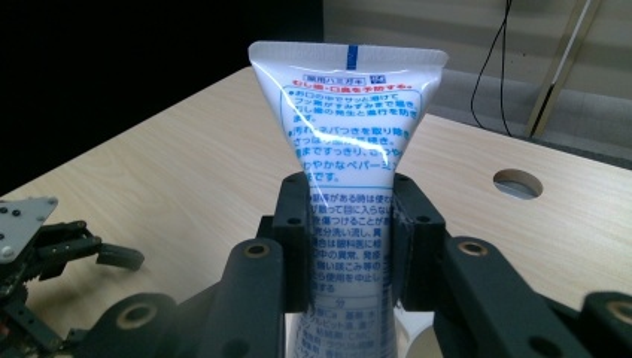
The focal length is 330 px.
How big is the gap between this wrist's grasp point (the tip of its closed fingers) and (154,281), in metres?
0.289

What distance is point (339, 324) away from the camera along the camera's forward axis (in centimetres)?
8.8

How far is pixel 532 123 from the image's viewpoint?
4.367 feet

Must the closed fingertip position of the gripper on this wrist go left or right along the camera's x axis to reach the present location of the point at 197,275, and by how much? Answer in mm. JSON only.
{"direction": "left", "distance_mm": 127}

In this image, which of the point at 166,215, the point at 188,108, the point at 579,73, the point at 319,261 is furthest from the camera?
the point at 579,73

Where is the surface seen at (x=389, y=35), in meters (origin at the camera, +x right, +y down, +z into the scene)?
(0.334, -0.645, 1.453)

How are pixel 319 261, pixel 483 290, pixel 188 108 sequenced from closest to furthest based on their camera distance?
pixel 483 290, pixel 319 261, pixel 188 108

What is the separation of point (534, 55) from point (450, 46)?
0.992 ft

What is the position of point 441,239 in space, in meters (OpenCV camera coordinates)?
(0.030, 0.014, 0.076)

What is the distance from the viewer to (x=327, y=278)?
8.8cm

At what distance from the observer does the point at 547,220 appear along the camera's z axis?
0.326 meters

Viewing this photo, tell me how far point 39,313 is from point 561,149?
1.655 metres

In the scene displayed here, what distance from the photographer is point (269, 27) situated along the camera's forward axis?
109.2cm

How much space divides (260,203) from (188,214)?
0.087 meters

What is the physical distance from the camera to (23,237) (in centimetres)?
22.4

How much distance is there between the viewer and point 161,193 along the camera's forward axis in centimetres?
42.2

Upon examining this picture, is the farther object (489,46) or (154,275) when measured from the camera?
(489,46)

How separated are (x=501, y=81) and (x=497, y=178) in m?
1.143

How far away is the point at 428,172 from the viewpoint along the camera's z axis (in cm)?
39.5

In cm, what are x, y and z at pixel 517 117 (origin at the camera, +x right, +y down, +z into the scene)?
(85.9, -26.1, 136.5)

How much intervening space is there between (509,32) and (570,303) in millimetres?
1228

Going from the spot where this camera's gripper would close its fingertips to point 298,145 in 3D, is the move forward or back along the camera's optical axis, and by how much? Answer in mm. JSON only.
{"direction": "back", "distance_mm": 20}

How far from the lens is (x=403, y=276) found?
0.269 ft

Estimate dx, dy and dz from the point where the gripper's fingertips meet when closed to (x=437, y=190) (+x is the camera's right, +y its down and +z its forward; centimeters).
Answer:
(13.1, 0.7, 25.9)

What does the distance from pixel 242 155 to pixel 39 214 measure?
9.83 inches

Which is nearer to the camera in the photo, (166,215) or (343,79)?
(343,79)
